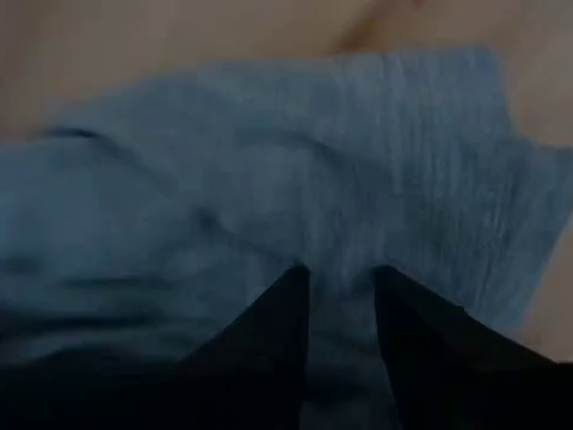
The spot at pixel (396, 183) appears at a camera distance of 4 inches.
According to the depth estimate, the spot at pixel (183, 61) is 5 inches from the camera.
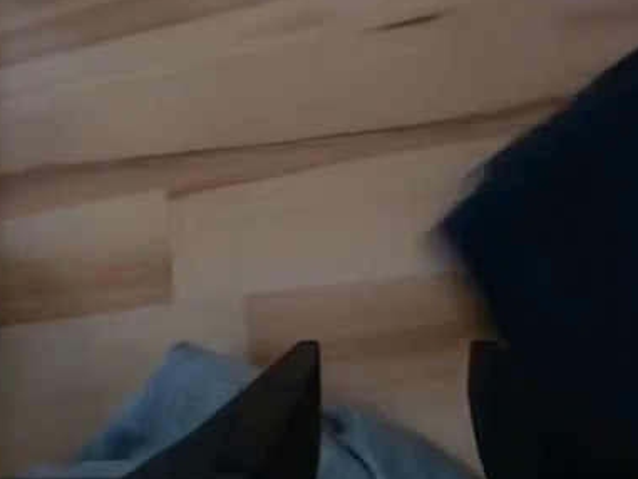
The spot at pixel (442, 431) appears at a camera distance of 7 inches.
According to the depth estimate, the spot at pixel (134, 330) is 9 inches from the camera.
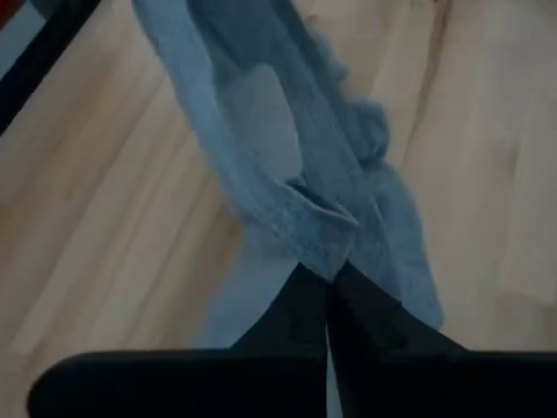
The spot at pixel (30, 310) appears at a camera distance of 12 inches.
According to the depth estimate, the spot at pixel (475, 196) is 12 inches from the camera.
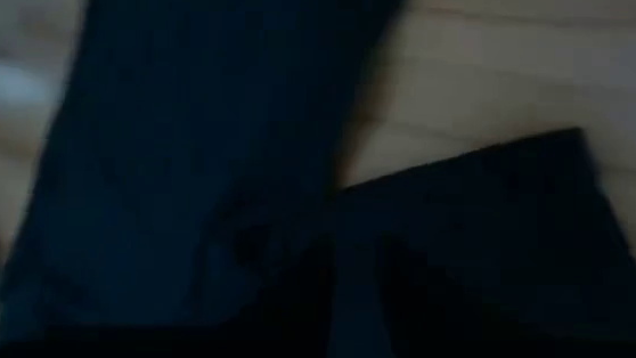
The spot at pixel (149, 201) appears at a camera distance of 8 inches.
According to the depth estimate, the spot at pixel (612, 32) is 4 inches from the camera.
